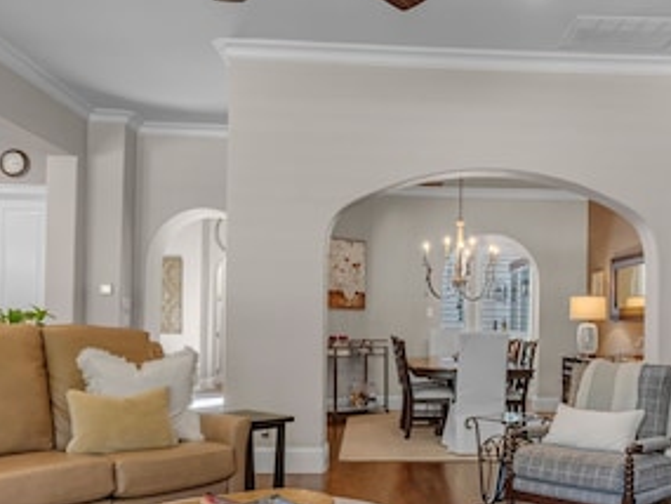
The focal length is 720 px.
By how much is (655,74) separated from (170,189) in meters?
4.82

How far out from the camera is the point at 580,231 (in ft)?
30.7

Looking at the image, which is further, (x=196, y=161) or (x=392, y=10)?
(x=196, y=161)

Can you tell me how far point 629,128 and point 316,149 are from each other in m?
2.39

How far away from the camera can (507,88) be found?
5.53m

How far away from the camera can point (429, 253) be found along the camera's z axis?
9.56 meters

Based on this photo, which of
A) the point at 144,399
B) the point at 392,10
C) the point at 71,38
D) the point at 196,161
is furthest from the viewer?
the point at 196,161

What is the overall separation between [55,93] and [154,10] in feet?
6.98

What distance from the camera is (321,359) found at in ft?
17.9

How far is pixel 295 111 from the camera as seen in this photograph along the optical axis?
5.62 metres

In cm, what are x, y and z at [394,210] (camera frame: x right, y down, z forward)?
(81, -53, 959)

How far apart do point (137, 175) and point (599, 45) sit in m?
4.79

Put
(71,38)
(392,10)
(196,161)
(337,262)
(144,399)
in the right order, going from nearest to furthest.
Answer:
(144,399)
(392,10)
(71,38)
(196,161)
(337,262)

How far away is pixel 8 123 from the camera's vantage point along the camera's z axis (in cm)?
620

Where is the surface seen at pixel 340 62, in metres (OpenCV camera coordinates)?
(0.06, -1.41, 5.62)

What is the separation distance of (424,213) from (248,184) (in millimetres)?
4392

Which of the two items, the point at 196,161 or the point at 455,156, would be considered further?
the point at 196,161

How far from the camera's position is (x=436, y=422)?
7.25 metres

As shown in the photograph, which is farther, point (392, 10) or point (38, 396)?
point (392, 10)

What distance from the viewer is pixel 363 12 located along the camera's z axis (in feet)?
16.0

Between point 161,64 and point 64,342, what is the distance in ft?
9.07

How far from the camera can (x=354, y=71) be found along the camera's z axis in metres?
5.63

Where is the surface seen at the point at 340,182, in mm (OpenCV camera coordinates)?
(59, -511, 5567)
